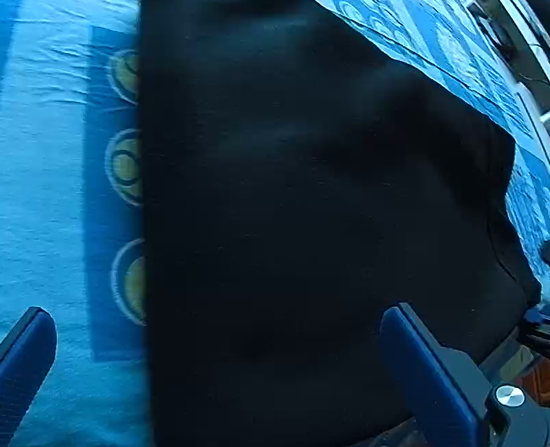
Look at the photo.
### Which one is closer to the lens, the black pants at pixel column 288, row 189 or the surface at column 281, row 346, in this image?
surface at column 281, row 346

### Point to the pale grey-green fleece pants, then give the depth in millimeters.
not visible

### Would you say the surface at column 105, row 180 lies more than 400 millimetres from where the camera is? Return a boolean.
false

